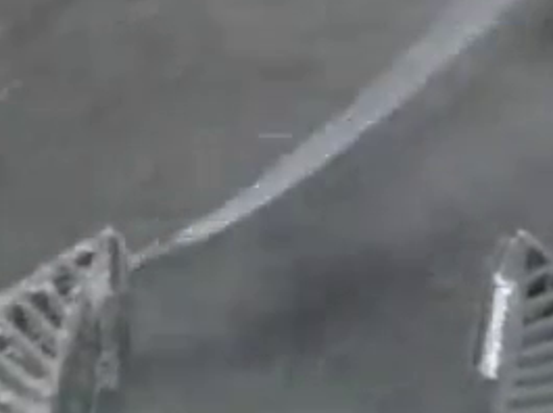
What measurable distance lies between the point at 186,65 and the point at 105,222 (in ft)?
0.094

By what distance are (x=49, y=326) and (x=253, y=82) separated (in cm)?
5.9

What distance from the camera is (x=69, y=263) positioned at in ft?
0.382

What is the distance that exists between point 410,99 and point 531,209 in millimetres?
25

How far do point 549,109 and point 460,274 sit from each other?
29mm

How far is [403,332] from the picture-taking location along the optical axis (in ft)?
0.491

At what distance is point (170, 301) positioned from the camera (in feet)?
0.497

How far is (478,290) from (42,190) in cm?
7.1

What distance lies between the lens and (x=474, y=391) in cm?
14.9

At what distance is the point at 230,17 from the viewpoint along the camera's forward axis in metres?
0.151

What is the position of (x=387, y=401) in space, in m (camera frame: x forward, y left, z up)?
(0.150, -0.017, -0.030)

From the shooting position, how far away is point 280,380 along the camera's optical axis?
151mm

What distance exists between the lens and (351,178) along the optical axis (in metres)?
0.150

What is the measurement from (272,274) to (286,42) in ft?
0.121

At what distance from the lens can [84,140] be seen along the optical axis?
15.2cm

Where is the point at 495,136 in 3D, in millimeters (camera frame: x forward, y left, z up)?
(149, -34, 11)

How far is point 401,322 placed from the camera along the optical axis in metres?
0.150

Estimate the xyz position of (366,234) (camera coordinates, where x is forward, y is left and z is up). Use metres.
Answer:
(0.150, -0.014, -0.004)
